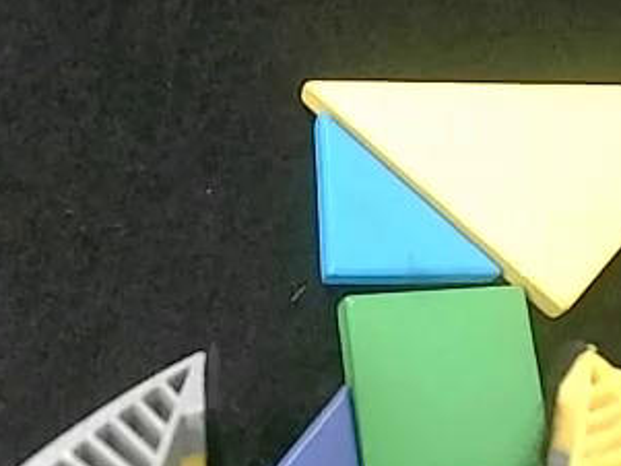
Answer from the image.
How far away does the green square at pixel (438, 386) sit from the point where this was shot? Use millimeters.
173

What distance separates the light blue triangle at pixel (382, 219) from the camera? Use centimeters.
18.4

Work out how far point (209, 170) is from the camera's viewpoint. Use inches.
7.5

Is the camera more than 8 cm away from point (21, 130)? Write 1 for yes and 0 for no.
1

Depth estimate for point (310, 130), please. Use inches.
7.7

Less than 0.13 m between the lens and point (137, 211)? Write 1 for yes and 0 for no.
0

